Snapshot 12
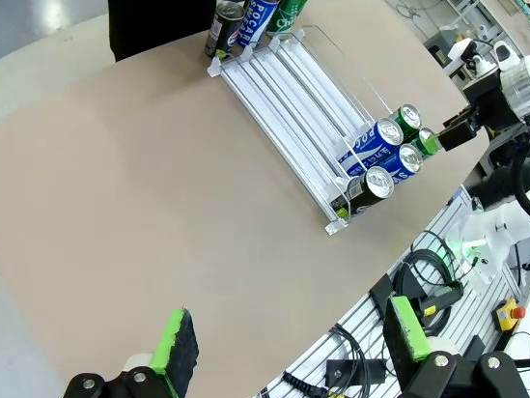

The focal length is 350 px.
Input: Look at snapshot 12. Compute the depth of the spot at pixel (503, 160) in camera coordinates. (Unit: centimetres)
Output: about 217.3 centimeters
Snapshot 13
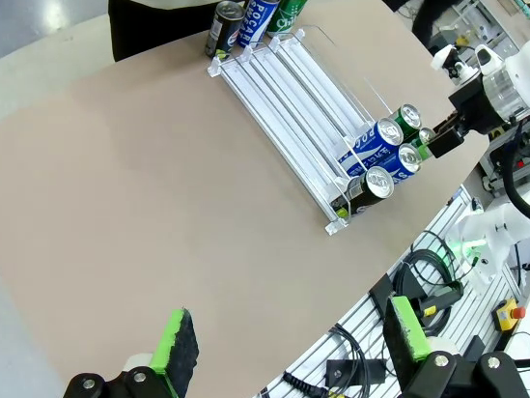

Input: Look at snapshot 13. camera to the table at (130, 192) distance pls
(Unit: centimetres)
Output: about 50.8 centimeters
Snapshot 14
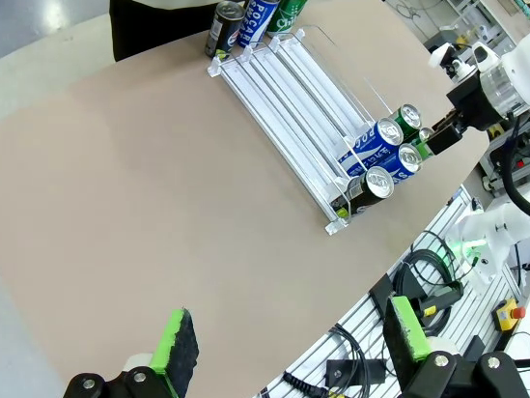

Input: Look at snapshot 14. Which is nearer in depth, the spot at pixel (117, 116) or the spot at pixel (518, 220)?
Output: the spot at pixel (117, 116)
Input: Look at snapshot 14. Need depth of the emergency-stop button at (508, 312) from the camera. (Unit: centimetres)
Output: about 84.0 centimeters
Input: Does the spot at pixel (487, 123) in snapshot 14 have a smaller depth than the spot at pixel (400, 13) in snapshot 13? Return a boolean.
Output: true
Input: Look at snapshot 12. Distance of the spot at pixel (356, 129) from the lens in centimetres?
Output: about 70.0 centimeters
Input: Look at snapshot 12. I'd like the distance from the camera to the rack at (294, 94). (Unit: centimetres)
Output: about 67.2 centimeters
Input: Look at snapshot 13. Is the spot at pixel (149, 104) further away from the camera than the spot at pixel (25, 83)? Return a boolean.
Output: false
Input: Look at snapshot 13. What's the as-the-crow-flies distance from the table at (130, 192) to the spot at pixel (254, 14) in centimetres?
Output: about 39.7 centimeters
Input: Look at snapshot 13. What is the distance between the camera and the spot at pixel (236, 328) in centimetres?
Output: about 49.7 centimeters
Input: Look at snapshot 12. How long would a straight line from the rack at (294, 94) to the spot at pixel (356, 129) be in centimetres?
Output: about 14.8 centimeters
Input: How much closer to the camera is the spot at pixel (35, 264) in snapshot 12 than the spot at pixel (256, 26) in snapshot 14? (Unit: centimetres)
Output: 20.1 centimeters
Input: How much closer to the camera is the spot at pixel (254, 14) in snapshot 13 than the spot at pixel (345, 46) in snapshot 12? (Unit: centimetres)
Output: 19.4 centimeters
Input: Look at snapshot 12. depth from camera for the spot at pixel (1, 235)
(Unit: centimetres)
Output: about 41.4 centimeters
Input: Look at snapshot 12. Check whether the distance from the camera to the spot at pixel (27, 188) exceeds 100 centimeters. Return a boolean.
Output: false
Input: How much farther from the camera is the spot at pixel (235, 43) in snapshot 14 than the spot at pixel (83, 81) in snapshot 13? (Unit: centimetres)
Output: 13.6 centimeters
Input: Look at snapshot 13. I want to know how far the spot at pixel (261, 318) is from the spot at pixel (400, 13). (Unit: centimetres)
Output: about 307.4 centimeters
